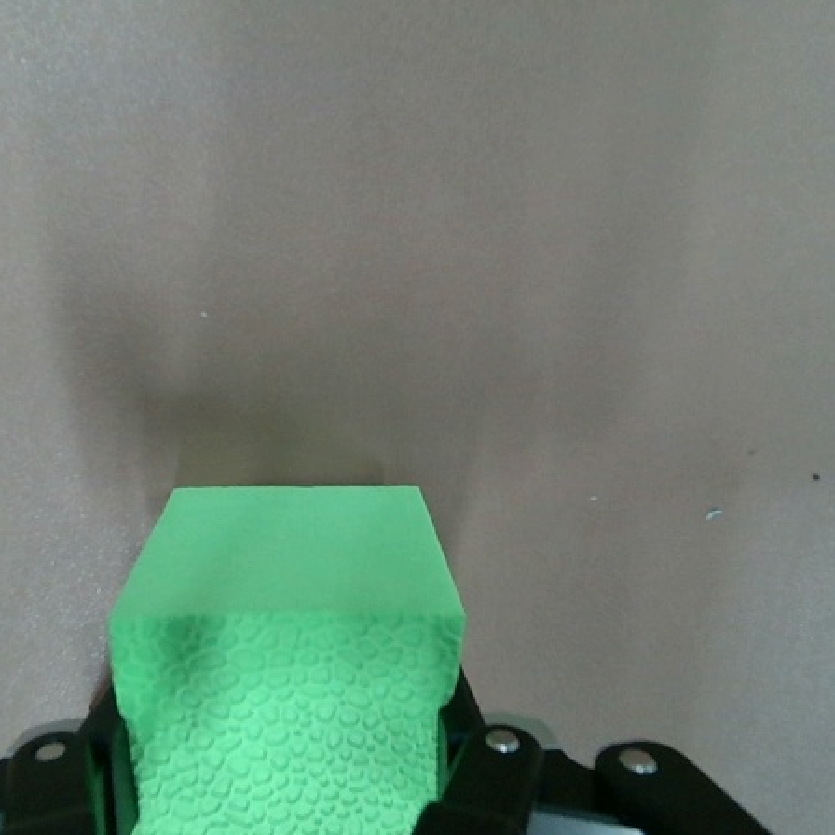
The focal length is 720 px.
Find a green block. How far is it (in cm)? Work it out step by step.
Position in the image: (289, 621)
Endpoints: (114, 670), (457, 670)
Span in the image = 457 - 114 = 343 px
Physical span ~ 5.8 cm
Distance = focal length * physical span / span in the image = 720 * 5.8 / 343 = 12.2 cm
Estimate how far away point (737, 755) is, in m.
0.226
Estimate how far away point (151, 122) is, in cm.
15.4
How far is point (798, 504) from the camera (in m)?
0.203
